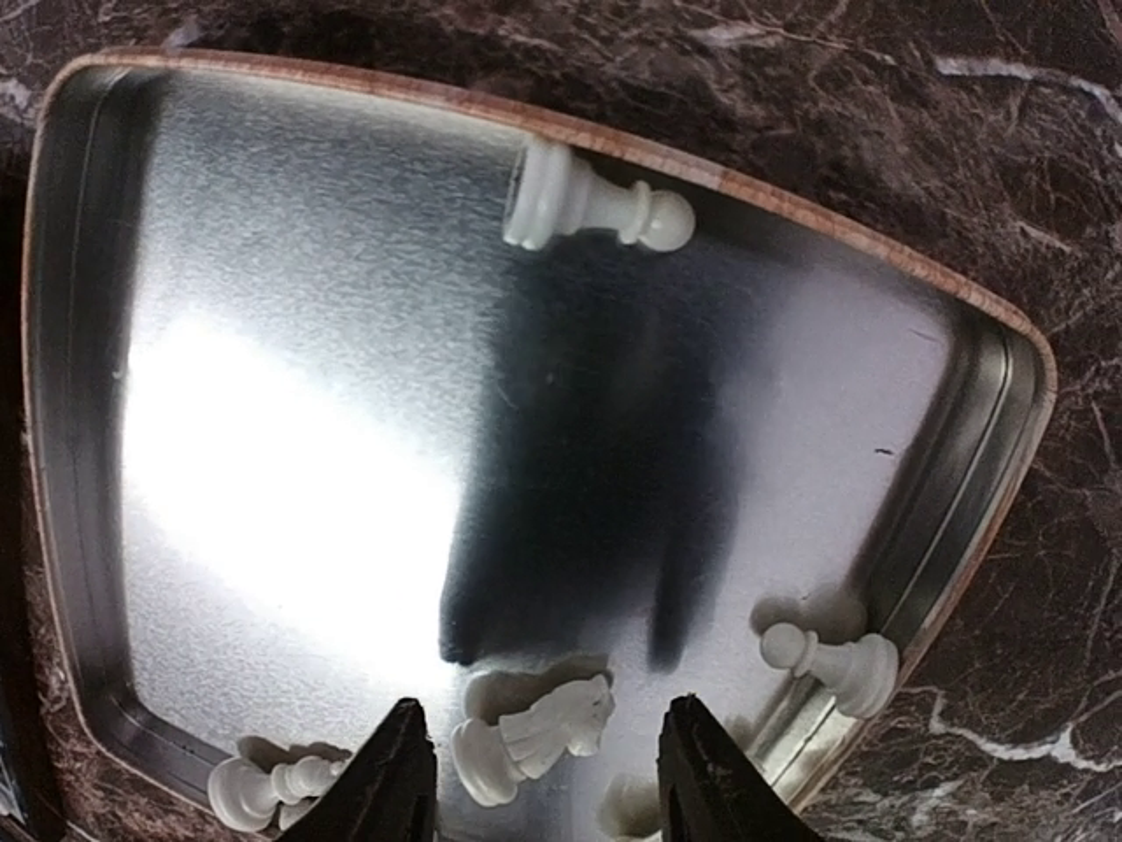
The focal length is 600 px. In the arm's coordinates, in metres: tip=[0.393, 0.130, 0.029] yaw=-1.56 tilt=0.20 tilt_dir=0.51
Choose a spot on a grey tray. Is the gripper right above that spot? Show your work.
Grey tray: at (369, 455)
Spot straight below the gripper: (552, 686)
Offset right in the picture ≈ -0.031 m
Offset up in the picture ≈ 0.044 m
Picture right, in the arm's axes = (cos(yaw), sin(yaw)) = (cos(-1.56), sin(-1.56)) = (0.011, -1.000)
Picture up, in the arm's axes = (-sin(yaw), cos(yaw)) = (1.000, 0.011)
Move = offset right · picture right + offset up · picture up = -0.031 · (0.011, -1.000) + 0.044 · (1.000, 0.011) = (0.044, 0.031) m
Goal = tip + move = (0.393, 0.130) + (0.044, 0.031) = (0.437, 0.161) m
Length of the move = √(0.044² + 0.031²) = 0.054 m
Lined up (within 0.02 m)? 0.054 ≥ 0.02, so no
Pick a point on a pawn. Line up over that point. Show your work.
Pawn: at (859, 670)
Spot straight below the gripper: (552, 686)
Offset right in the picture ≈ 0.054 m
Offset up in the picture ≈ 0.010 m
Picture right, in the arm's axes = (cos(yaw), sin(yaw)) = (cos(-1.56), sin(-1.56)) = (0.011, -1.000)
Picture up, in the arm's axes = (-sin(yaw), cos(yaw)) = (1.000, 0.011)
Move = offset right · picture right + offset up · picture up = 0.054 · (0.011, -1.000) + 0.010 · (1.000, 0.011) = (0.011, -0.054) m
Goal = tip + move = (0.393, 0.130) + (0.011, -0.054) = (0.404, 0.076) m
Length of the move = √(0.011² + (-0.054)²) = 0.055 m
Lined up before moving (within 0.02 m)? 0.055 ≥ 0.02, so no
